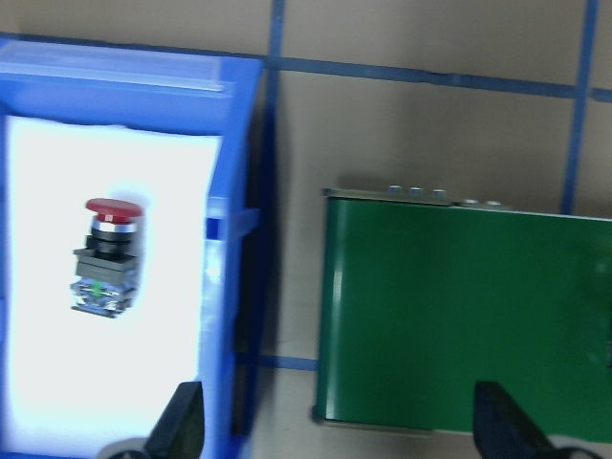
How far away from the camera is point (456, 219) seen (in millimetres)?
308

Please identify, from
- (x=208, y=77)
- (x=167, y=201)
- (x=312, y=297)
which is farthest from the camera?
(x=312, y=297)

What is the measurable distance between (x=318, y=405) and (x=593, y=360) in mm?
197

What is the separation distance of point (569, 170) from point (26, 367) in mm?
459

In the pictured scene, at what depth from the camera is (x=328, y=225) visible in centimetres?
30.7

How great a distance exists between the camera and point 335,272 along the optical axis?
31.0cm

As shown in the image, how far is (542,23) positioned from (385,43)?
0.12 metres

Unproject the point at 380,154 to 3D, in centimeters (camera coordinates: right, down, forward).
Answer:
(5.3, -6.1, 36.0)

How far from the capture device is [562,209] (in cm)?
36.4

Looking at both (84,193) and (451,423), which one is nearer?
(451,423)

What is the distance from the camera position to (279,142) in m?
0.36

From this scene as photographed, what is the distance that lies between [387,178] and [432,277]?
94 mm

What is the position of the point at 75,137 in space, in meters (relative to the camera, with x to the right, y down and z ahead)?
(-0.178, -0.069, 0.333)

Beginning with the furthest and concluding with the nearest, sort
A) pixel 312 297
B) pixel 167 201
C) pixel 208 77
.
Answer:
pixel 312 297 → pixel 167 201 → pixel 208 77

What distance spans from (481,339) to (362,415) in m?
0.10

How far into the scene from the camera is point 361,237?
308 millimetres

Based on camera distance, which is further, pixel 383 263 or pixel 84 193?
pixel 84 193

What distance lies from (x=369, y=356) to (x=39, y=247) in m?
0.26

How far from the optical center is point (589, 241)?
1.018 feet

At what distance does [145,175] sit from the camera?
334 mm

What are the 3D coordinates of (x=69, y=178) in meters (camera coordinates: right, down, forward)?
(-0.183, -0.039, 0.335)

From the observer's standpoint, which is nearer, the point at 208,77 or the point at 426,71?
the point at 208,77

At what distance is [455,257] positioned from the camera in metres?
0.31
